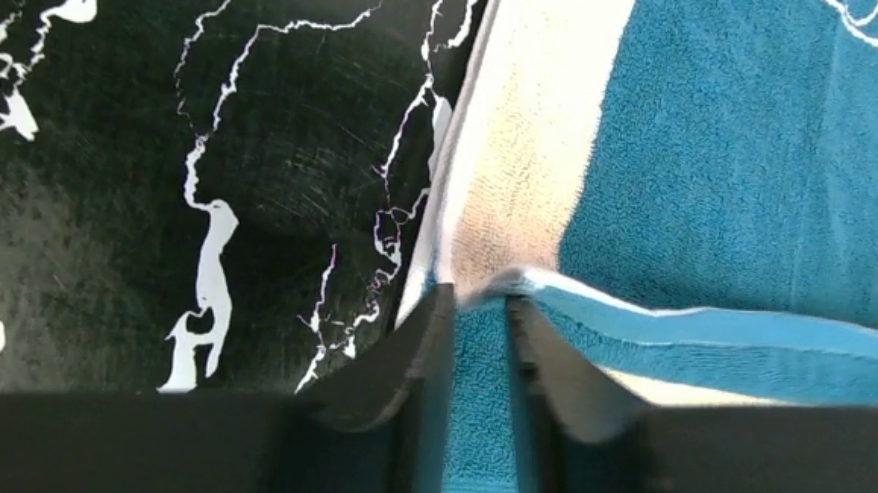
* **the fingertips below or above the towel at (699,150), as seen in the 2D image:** below
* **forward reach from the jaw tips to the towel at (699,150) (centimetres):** 10.1
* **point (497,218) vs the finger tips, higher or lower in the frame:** higher
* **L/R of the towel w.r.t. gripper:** right
